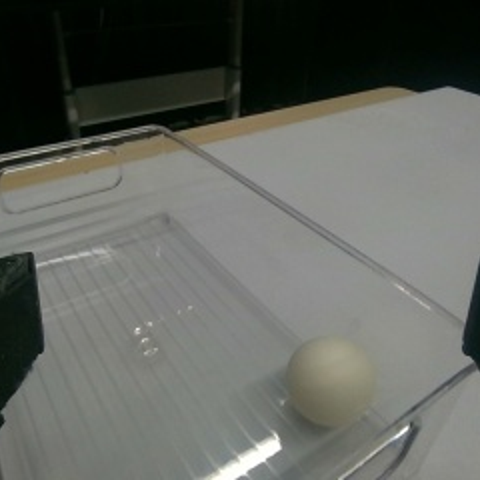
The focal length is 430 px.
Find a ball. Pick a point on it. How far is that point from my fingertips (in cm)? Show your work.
Where the fingertips would meet: at (253, 265), depth ~ 11.2 cm
Ball: at (331, 381), depth ~ 18.8 cm
Forward = object depth - fingertip depth = 18.8 - 11.2 = 7.6 cm
Right of the fingertips ~ 4.1 cm
Down from the fingertips ~ 5.5 cm
Distance = sqrt(forward**2 + right**2 + down**2) = sqrt(7.6**2 + 4.1**2 + 5.5**2) = 10.2 cm
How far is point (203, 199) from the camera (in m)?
0.311
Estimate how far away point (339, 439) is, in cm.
20.4
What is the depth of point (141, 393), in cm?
22.4
